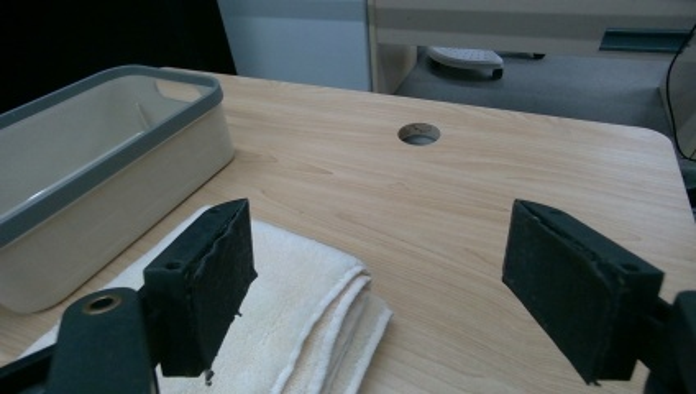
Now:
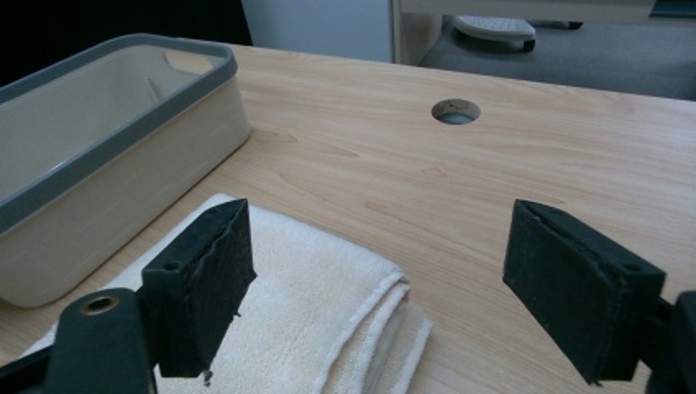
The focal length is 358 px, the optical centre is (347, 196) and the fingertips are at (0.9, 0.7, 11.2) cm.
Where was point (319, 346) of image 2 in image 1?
[294, 327]
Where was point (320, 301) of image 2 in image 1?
[295, 291]
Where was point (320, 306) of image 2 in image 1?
[295, 295]
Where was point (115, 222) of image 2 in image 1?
[110, 234]
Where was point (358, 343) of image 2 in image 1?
[326, 323]
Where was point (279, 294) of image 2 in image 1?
[260, 287]
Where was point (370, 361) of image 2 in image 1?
[336, 338]
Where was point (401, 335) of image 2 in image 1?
[364, 320]
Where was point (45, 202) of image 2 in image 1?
[50, 214]
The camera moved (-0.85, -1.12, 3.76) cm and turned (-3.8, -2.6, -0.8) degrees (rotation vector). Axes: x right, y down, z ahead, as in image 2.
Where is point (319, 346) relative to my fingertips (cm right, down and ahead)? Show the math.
In image 1: (294, 327)
Lens distortion: small
Corrected for the turn = (294, 327) rotated by (3.8, 2.6, 0.8) degrees = (310, 299)
Shift in y = 299 - 346 = -47 px
Pixels from centre = 299 - 196 = 103 px
Depth = (focal length * move down - pixels from centre * move ahead) / shift = (358 * (-1.12) - 103 * 3.76) / (-47) = (-400.96 - 387.28) / (-47) = -788.24 / (-47) = 16.8 cm
Right of the camera = (x - centre x) * depth / focal length = (319 - 347) * 16.8 / 358 = -1.3 cm
Down from the camera = (y - centre y) * depth / focal length = (346 - 196) * 16.8 / 358 = 7.0 cm
From the fingertips = (right, down, depth) - fingertips = (-1.3, 7.0, 16.8) - (0.9, 0.7, 11.2) = (-2.2, 6.3, 5.6) cm
Would the fingertips close on that exact spot? no
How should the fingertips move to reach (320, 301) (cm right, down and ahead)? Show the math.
In image 1: (295, 291)
Lens distortion: small
Corrected for the turn = (295, 291) rotated by (3.8, 2.6, 0.8) degrees = (311, 265)
Shift in y = 265 - 301 = -36 px
Pixels from centre = 265 - 196 = 69 px
Depth = (focal length * move down - pixels from centre * move ahead) / shift = (358 * (-1.12) - 69 * 3.76) / (-36) = (-400.96 - 259.44) / (-36) = -660.4 / (-36) = 18.3 cm
Right of the camera = (x - centre x) * depth / focal length = (320 - 347) * 18.3 / 358 = -1.4 cm
Down from the camera = (y - centre y) * depth / focal length = (301 - 196) * 18.3 / 358 = 5.4 cm
From the fingertips = (right, down, depth) - fingertips = (-1.4, 5.4, 18.3) - (0.9, 0.7, 11.2) = (-2.3, 4.7, 7.1) cm
Would the fingertips close on that exact spot? no
